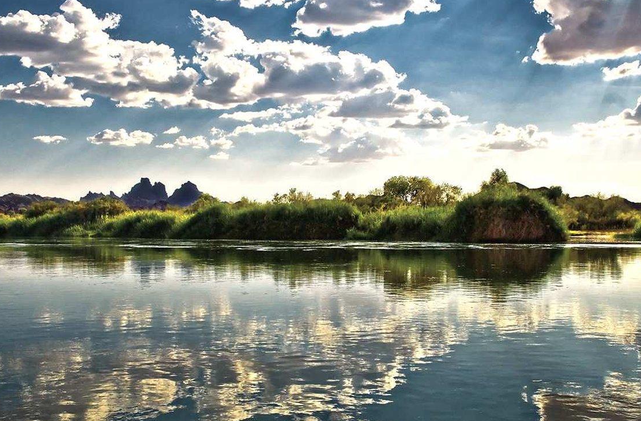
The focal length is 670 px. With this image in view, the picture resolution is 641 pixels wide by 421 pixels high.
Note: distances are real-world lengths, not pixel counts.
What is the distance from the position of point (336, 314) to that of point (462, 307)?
2.61 meters

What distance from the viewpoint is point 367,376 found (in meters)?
7.74

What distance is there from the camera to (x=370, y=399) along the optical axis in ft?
22.3

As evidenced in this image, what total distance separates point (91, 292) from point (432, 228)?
36.9 metres

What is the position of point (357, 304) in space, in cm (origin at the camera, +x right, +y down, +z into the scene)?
(76, 195, 1388)

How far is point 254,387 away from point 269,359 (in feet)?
4.65

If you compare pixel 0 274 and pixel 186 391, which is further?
pixel 0 274

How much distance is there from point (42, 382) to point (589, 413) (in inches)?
232

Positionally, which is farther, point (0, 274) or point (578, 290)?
point (0, 274)

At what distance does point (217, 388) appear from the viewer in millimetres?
7323

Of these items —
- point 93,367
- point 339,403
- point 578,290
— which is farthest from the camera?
point 578,290

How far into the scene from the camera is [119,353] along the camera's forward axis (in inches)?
364

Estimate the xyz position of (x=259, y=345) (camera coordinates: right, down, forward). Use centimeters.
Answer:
(-88, 195, 966)

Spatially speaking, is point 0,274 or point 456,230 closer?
point 0,274

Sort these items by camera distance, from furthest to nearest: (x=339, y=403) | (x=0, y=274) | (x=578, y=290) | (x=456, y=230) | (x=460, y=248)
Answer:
(x=456, y=230) → (x=460, y=248) → (x=0, y=274) → (x=578, y=290) → (x=339, y=403)

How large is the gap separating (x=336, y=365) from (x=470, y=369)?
1.63 metres

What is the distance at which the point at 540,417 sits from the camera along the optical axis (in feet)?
20.5

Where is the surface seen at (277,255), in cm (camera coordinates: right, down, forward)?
(-208, 217, 3238)

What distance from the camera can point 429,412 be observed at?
6.42 metres

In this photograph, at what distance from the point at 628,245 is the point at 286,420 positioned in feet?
131

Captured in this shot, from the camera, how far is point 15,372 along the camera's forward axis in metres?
8.18

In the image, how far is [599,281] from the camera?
18.4m

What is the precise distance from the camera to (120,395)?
7065 mm
